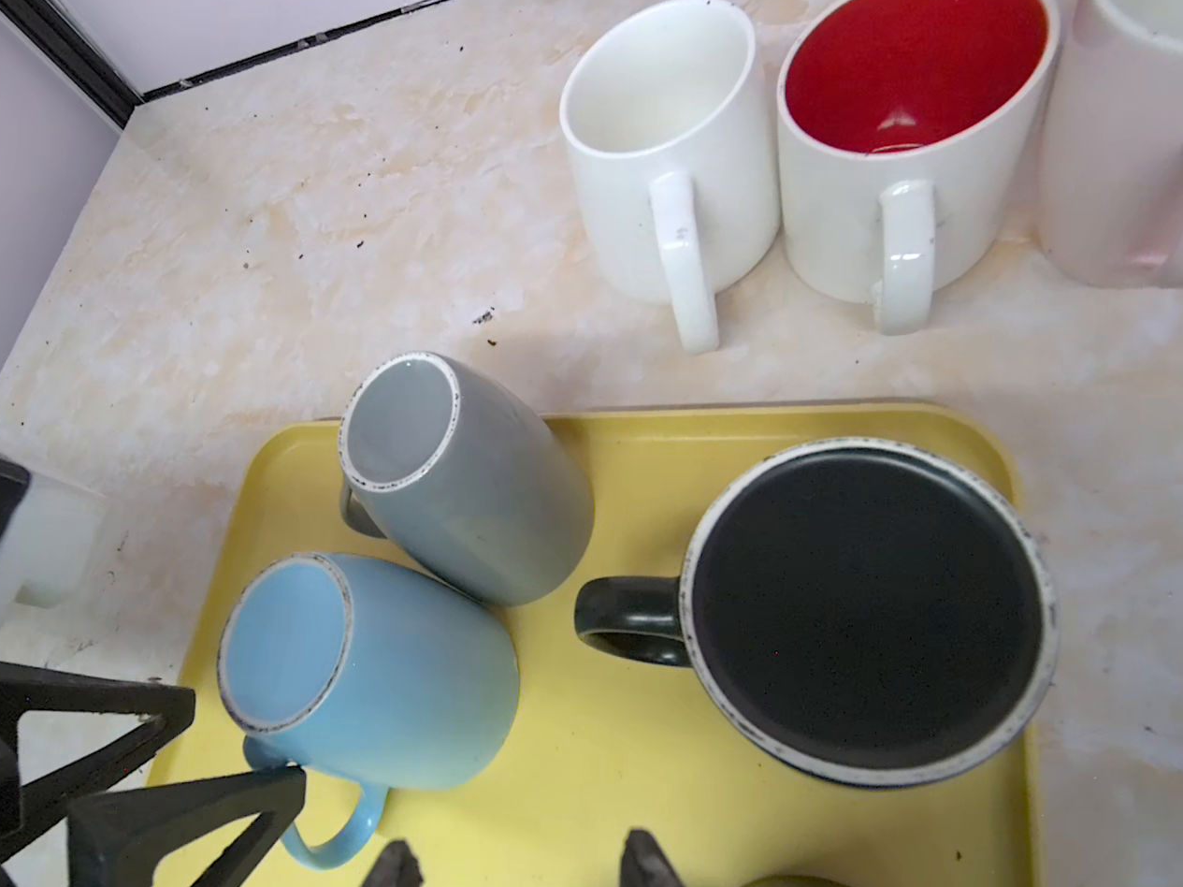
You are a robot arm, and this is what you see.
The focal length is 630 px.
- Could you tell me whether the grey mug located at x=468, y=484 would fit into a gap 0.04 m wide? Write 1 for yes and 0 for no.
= 0
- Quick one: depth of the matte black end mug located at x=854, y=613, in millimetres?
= 153
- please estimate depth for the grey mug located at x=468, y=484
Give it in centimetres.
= 22.2
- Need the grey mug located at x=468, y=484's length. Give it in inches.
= 4.6
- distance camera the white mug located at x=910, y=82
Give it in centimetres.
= 25.9
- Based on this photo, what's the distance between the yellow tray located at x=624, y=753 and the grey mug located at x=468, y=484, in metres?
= 0.121
